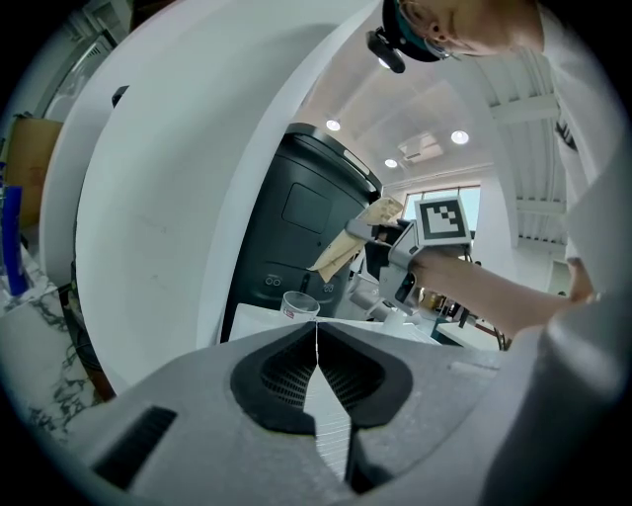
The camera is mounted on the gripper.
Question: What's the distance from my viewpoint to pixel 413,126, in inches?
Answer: 138.6 in or so.

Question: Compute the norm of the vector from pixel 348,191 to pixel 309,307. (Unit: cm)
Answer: approx 43.8 cm

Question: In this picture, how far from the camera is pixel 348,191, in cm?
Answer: The depth is 54.1 cm.

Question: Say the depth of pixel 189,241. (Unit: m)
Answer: Looks like 0.116 m.

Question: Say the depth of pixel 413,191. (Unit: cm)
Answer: Looks like 574.4 cm.

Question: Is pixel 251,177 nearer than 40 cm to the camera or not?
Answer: yes

